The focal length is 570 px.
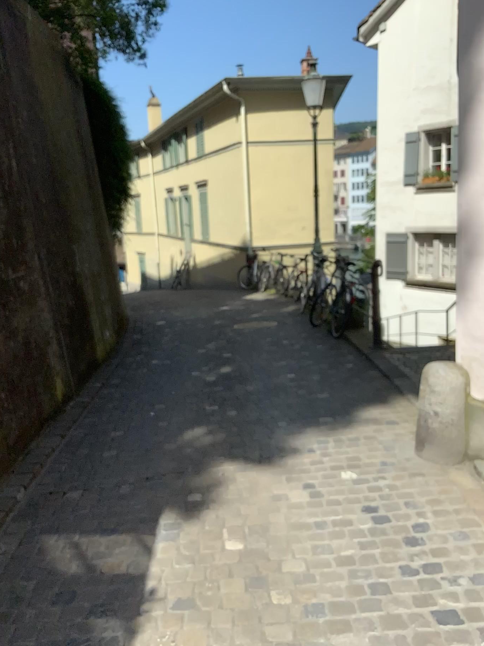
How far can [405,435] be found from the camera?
375 centimetres

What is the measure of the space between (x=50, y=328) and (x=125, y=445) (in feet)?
4.75

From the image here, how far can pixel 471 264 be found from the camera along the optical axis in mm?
3076

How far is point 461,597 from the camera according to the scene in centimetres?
216

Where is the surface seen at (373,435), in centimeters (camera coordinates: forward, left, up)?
(379, -86, -74)

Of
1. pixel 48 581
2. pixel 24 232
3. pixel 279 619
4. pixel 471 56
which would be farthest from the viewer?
pixel 24 232

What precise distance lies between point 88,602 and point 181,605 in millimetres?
380

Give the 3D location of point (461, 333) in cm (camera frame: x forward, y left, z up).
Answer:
(322, -123, -6)

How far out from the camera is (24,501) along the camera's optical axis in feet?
10.6

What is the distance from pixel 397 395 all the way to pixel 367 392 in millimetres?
239

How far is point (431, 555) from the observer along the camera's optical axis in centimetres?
242

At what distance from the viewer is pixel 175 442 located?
395 cm

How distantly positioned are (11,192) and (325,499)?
324 centimetres

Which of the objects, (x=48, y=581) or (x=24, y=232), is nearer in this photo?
(x=48, y=581)

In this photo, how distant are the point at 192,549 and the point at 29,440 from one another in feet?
6.39

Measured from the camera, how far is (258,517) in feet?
9.29

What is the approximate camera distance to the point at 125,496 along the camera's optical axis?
320cm

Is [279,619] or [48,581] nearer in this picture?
[279,619]

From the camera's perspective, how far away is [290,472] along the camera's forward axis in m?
3.31

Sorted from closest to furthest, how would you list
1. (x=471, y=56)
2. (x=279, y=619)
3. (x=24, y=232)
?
(x=279, y=619) < (x=471, y=56) < (x=24, y=232)

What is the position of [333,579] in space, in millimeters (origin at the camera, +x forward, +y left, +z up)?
(2311, -365, -1023)

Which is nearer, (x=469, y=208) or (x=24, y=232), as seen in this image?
(x=469, y=208)

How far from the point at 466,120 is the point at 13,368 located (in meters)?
3.15
